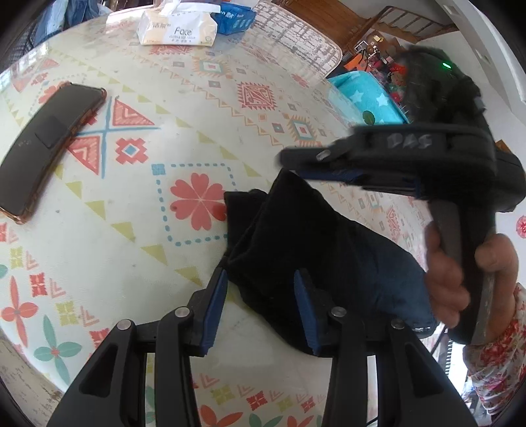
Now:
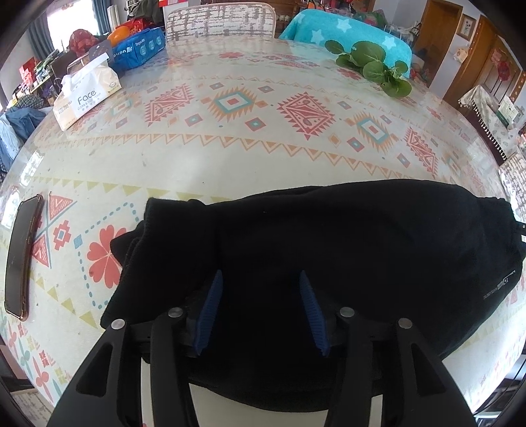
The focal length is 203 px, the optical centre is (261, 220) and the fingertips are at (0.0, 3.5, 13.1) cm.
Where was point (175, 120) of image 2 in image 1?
[264, 117]
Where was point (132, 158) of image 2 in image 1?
[229, 128]
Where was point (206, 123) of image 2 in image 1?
[287, 138]
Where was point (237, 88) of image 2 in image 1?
[305, 119]
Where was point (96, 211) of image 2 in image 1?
[188, 153]
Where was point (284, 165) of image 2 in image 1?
[327, 198]
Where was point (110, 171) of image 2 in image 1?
[205, 124]
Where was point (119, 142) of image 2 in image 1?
[214, 103]
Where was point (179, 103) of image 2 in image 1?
[266, 103]
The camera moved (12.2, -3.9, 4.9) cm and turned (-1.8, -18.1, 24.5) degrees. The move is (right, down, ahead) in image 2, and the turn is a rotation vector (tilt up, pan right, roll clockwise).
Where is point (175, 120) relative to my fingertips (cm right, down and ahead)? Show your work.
In image 1: (264, 117)
Lens distortion: too large to triangulate
Depth ≈ 20.2 cm
Right of the camera ≈ -10.2 cm
Down from the camera ≈ -11.9 cm
Offset = (right, down, depth) - fingertips = (-10.2, -11.9, 20.2) - (0.0, 3.5, 13.1) = (-10.2, -15.4, 7.1) cm
Between the fingers? no
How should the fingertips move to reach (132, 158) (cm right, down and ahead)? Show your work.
In image 1: (229, 128)
Lens distortion: too large to triangulate
Depth ≈ 17.3 cm
Right of the camera ≈ -13.4 cm
Down from the camera ≈ -6.5 cm
Offset = (right, down, depth) - fingertips = (-13.4, -6.5, 17.3) - (0.0, 3.5, 13.1) = (-13.4, -10.0, 4.2) cm
Between the fingers? no
